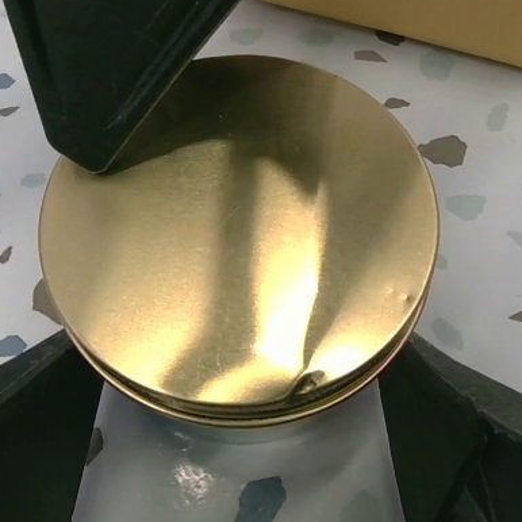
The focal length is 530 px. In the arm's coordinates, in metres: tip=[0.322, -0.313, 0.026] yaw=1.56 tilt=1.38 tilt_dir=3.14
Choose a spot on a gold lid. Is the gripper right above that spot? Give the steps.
Gold lid: pixel (238, 277)
Spot straight below the gripper: (240, 331)
Error right in the image ≈ 0.002 m
Error up in the image ≈ -0.009 m, ignoring height (the point only appears above the landing spot because of the viewpoint)
Image right, in the arm's axes = (cos(yaw), sin(yaw)) = (cos(1.56), sin(1.56)) = (0.011, 1.000)
Image up, in the arm's axes = (-sin(yaw), cos(yaw)) = (-1.000, 0.011)
Move = error right · image right + error up · image up = 0.002 · (0.011, 1.000) + (-0.009) · (-1.000, 0.011) = (0.009, 0.002) m
New position = tip + move = (0.322, -0.313) + (0.009, 0.002) = (0.331, -0.311) m
Length of the move = √(0.009² + 0.002²) = 0.009 m
Lined up (within 0.02 m)? 0.009 < 0.02, so yes
